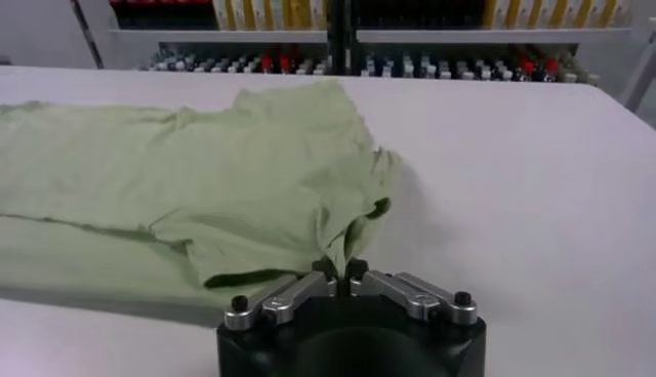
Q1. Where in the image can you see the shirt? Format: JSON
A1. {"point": [195, 174]}

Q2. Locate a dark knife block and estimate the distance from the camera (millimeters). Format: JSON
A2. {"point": null, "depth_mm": null}

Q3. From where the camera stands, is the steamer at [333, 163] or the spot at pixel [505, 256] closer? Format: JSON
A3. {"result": null}

